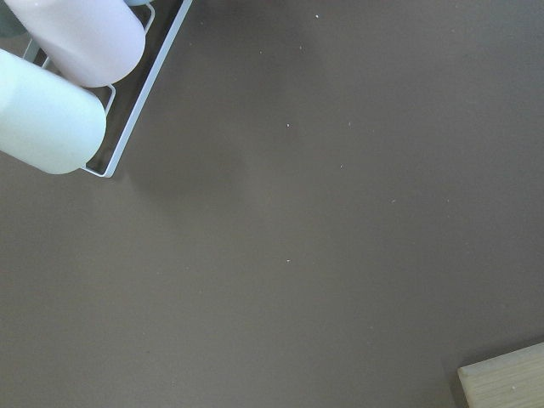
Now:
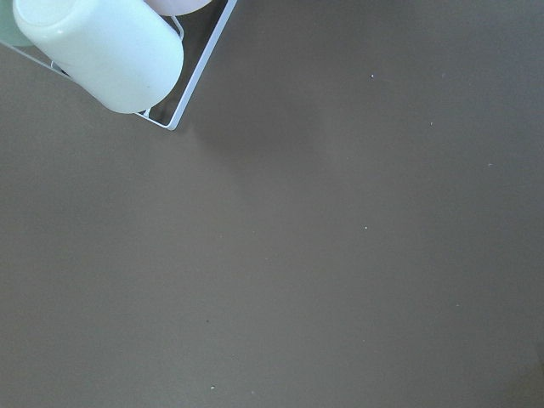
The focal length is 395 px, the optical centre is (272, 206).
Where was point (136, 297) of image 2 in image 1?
[82, 332]
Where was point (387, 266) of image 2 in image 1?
[307, 295]
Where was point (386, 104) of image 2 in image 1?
[300, 150]
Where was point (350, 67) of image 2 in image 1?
[268, 117]
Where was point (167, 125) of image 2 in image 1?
[103, 174]
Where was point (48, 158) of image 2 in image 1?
out of view
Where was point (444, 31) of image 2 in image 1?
[348, 84]
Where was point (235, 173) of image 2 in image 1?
[169, 216]
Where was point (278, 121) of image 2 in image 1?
[205, 168]
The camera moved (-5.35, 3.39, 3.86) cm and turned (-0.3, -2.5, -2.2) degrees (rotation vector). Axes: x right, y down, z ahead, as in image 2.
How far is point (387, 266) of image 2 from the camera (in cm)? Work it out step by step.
Same point in image 1: (307, 295)
Lens distortion: small
Corrected for the turn = (307, 295) rotated by (0.3, 2.5, 2.2) degrees = (321, 295)
Disparity in x = 321 − 387 = -66 px
Pixels from centre = 321 − 272 = 49 px
Depth = (focal length × move right − pixels from centre × move ahead) / disparity = (395 × (-5.35) − 49 × 3.86) / (-66) = (-2113.25 − 189.14) / (-66) = -2302.39 / (-66) = 34.9 cm
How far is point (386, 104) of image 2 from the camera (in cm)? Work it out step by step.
Same point in image 1: (300, 150)
Lens distortion: small
Corrected for the turn = (300, 150) rotated by (0.3, 2.5, 2.2) degrees = (320, 149)
Disparity in x = 320 − 386 = -66 px
Pixels from centre = 320 − 272 = 48 px
Depth = (focal length × move right − pixels from centre × move ahead) / disparity = (395 × (-5.35) − 48 × 3.86) / (-66) = (-2113.25 − 185.28) / (-66) = -2298.53 / (-66) = 34.8 cm
